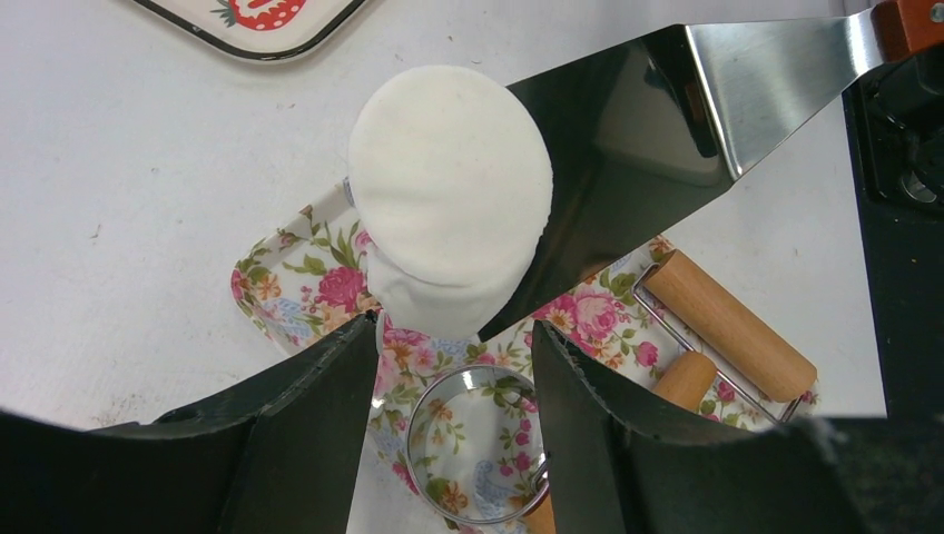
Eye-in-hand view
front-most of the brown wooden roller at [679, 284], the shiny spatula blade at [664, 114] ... The shiny spatula blade
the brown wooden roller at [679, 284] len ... 106 millimetres
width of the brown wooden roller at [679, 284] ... 29 millimetres
